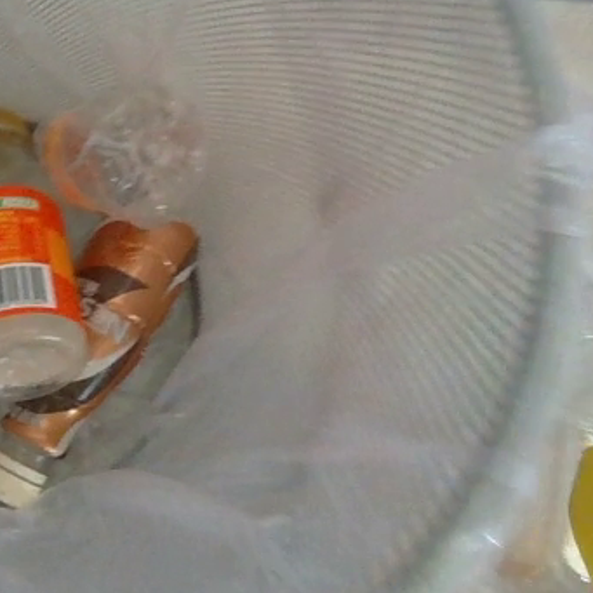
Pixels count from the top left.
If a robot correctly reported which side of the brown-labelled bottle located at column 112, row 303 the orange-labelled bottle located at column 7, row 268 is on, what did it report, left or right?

Left

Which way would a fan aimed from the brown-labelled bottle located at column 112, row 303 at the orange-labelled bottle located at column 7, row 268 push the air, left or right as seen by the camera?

Left

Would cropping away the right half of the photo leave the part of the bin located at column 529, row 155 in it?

No

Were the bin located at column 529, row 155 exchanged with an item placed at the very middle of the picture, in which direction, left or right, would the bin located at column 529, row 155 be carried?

Left

